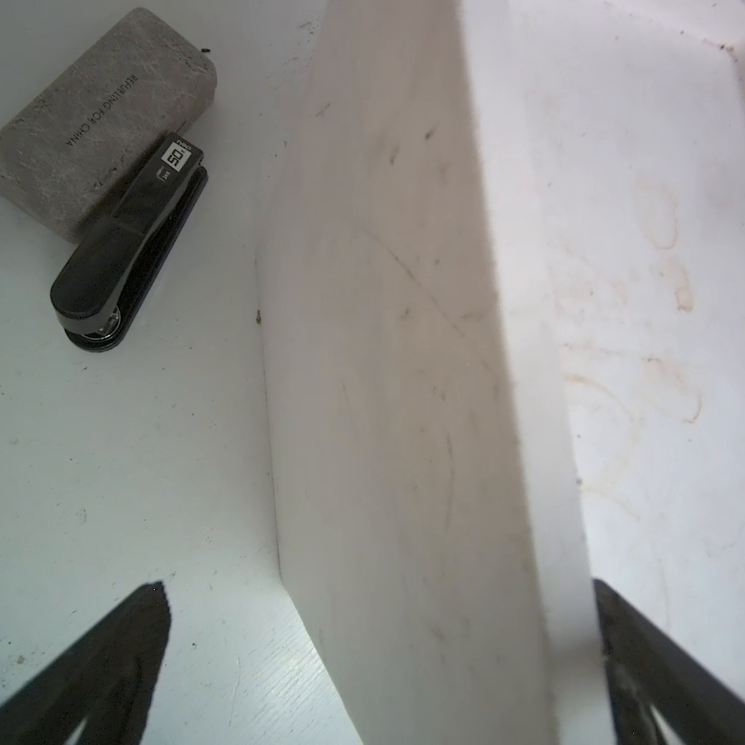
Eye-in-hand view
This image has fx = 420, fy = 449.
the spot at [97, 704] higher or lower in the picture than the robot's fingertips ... lower
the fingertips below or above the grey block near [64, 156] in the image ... below
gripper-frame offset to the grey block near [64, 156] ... left: 199 mm, up: 80 mm, forward: 235 mm
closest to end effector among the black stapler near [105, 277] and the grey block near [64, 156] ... black stapler
